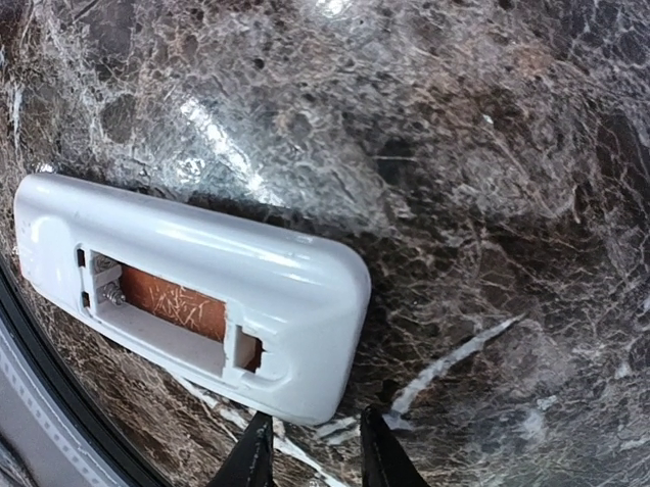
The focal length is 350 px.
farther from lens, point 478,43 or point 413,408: point 413,408
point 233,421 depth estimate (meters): 0.11
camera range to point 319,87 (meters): 0.07
